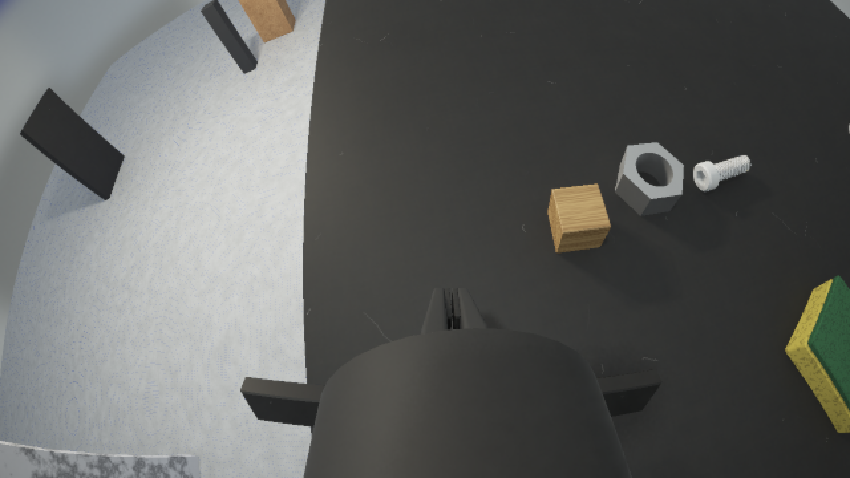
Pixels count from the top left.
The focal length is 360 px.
**Question:** Q: lateral offset of the cube seen at (578,218) from the end effector's fingertips. Give it in inches. No need to be exact.
**Answer:** 3 inches to the right

**Question:** Is the gripper's aim off the nut seen at (656,167) by no more than 2 inches?
**Answer:** no

**Question:** Which way is the bolt seen at (712,174) from the gripper, left or right?
**Answer:** right

**Question:** The surface at (595,61), relative to the gripper: left side or right side?
**Answer:** right

**Question:** Tell me if the surface at (715,146) is further right than the fingers.
**Answer:** yes

